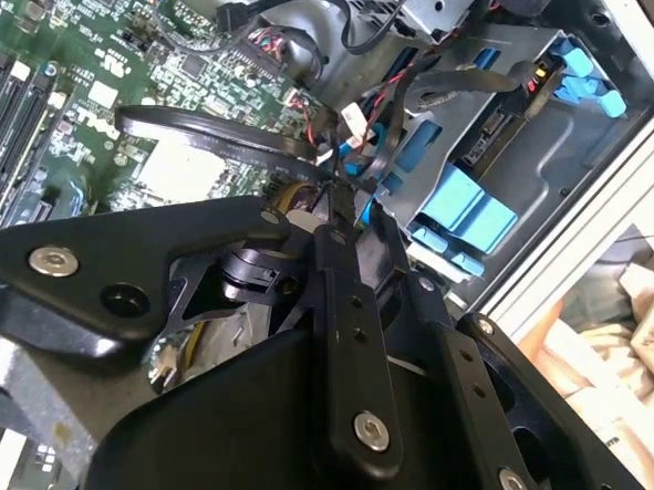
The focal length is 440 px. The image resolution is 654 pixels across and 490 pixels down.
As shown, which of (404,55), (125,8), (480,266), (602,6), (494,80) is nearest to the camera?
(494,80)

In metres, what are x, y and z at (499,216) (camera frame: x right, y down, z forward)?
(0.089, -0.015, 0.224)

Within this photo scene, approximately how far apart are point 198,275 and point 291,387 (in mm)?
34

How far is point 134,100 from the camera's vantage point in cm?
27.4

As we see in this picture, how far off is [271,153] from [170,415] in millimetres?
106

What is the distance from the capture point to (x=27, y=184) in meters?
0.28

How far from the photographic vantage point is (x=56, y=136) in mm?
272

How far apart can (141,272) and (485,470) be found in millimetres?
63

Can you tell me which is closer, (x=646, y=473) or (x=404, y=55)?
(x=404, y=55)

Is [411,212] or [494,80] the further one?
[411,212]

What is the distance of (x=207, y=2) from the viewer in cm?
27.0

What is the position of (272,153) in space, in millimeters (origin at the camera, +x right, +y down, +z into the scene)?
(-19, -32, 151)

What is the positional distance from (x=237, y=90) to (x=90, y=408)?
0.26 metres

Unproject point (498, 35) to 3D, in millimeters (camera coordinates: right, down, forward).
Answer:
(86, -105, 216)

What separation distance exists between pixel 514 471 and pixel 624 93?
0.21m

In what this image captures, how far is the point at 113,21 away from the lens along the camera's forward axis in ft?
0.83

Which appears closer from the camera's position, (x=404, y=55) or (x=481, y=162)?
(x=481, y=162)

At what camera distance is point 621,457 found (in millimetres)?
626

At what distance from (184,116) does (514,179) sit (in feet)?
0.64

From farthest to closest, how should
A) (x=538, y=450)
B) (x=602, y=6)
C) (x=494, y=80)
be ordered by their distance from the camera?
(x=602, y=6), (x=494, y=80), (x=538, y=450)

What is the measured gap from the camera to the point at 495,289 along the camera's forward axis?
23.7 centimetres

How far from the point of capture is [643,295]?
2.573 feet

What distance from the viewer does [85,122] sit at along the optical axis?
10.74 inches
